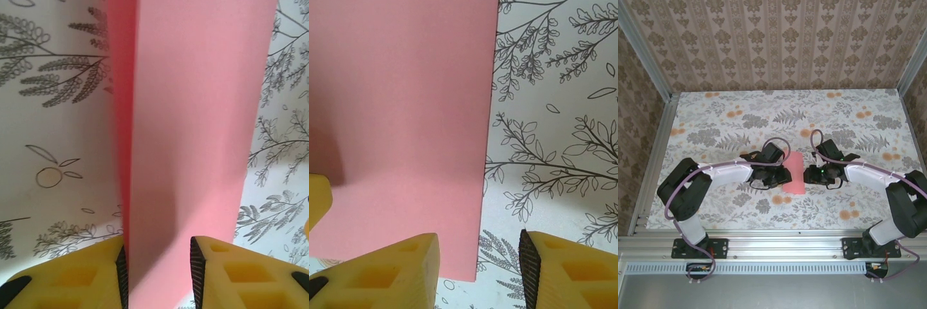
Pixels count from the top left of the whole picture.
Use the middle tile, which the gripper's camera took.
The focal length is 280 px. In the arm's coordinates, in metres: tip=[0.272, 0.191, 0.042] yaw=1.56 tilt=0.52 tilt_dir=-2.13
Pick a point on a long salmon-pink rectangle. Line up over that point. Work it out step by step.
Long salmon-pink rectangle: at (387, 96)
Going straight down, the gripper lands at: (512, 208)
Offset right in the image ≈ -0.058 m
Offset up in the image ≈ 0.049 m
Image right, in the arm's axes = (cos(yaw), sin(yaw)) = (cos(1.56), sin(1.56)) = (0.011, 1.000)
Image up, in the arm's axes = (-sin(yaw), cos(yaw)) = (-1.000, 0.011)
Move = offset right × image right + offset up × image up = -0.058 × (0.011, 1.000) + 0.049 × (-1.000, 0.011) = (-0.050, -0.057) m
Goal = tip + move = (0.272, 0.191) + (-0.050, -0.057) = (0.222, 0.134) m
Distance to move = √((-0.050)² + (-0.057)²) = 0.076 m
Already lined up (within 0.02 m)? 0.076 ≥ 0.02, so no
